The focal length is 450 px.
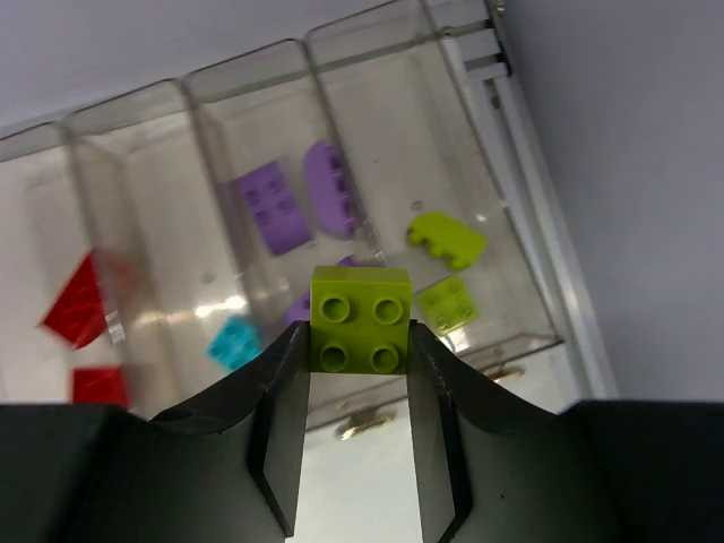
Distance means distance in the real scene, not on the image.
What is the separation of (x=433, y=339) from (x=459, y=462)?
58 millimetres

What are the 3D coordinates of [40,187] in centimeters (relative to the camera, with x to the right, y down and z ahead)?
(-23.8, -6.2, 33.1)

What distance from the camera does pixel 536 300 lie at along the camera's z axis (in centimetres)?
30.3

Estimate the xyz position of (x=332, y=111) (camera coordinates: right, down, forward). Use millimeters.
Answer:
(-19, -113, 319)

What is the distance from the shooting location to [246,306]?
1.025 ft

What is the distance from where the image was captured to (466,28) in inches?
13.17

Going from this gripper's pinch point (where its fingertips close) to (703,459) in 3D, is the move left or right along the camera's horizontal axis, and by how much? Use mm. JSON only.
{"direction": "right", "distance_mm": 24}

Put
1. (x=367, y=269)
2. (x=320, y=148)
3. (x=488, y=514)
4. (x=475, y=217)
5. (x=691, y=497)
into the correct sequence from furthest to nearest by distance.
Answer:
1. (x=475, y=217)
2. (x=320, y=148)
3. (x=367, y=269)
4. (x=488, y=514)
5. (x=691, y=497)

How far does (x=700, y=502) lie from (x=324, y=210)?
0.26 m

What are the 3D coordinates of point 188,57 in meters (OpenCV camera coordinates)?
(-0.126, -0.158, 0.328)

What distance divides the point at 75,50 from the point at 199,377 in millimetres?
240

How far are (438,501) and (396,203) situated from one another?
0.815 ft

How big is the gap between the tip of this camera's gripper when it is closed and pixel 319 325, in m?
0.02

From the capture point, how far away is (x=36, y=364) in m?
0.32

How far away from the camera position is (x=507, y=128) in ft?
1.10

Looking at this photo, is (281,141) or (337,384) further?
(281,141)

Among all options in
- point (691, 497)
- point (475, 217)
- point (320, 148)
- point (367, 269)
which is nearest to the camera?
point (691, 497)

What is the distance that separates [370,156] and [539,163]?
12.7cm

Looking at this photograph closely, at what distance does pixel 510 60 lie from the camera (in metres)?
0.34

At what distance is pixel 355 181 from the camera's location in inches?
12.56

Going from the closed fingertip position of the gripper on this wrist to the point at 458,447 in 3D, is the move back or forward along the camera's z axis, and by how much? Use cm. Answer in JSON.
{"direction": "back", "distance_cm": 8.2}

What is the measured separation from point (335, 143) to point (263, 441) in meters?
0.25

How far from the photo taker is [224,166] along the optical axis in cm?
31.5

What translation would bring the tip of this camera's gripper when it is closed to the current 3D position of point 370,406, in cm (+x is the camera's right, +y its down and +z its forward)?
(0.8, 6.2, 12.1)

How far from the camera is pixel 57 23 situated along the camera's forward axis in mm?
278

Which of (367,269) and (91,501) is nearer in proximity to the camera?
(91,501)

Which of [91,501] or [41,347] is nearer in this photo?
[91,501]
